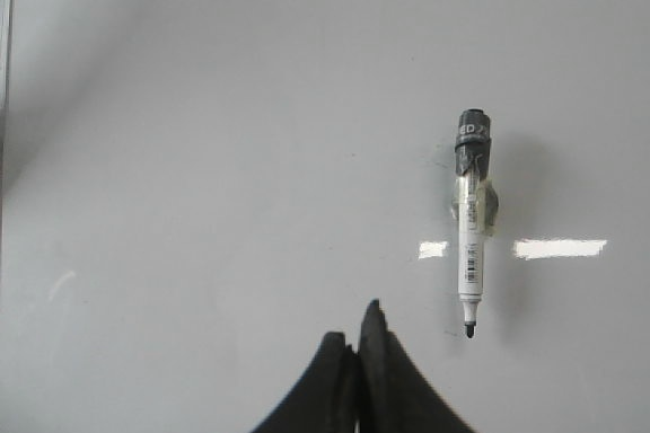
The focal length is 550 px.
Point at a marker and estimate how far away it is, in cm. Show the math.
Location: (477, 201)
Edges: (476, 109), (476, 310)
Size in pixels = 310 − 109 = 201 px
Actual size ≈ 11.8 cm
Distance = focal length × actual size / size in pixels = 550 × 11.8 / 201 = 32.3 cm
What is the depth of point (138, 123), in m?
0.370
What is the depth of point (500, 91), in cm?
36.2
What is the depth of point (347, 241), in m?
0.355
